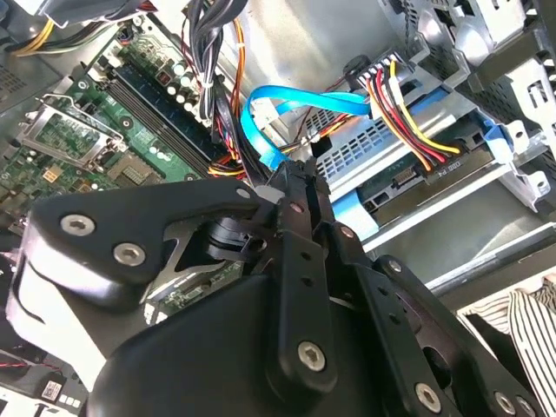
Q1. Who is nearer to the camera, the surface at (87,346) or the surface at (152,57)?
A1. surface at (87,346)

Q2. From the surface at (387,191), how far is the surface at (152,57), in millimeters? Number only.
A2. 209

Q3. For this image, determine the depth of the surface at (339,391). Use millimeters. Number only.
A3. 66

Q4. What's the camera's distance to the surface at (387,191), in millimeters? Number only.
A4. 184

Q5. how far is the surface at (339,391) from the surface at (373,345) in real life
Use millimeters. Number only.
A5. 15

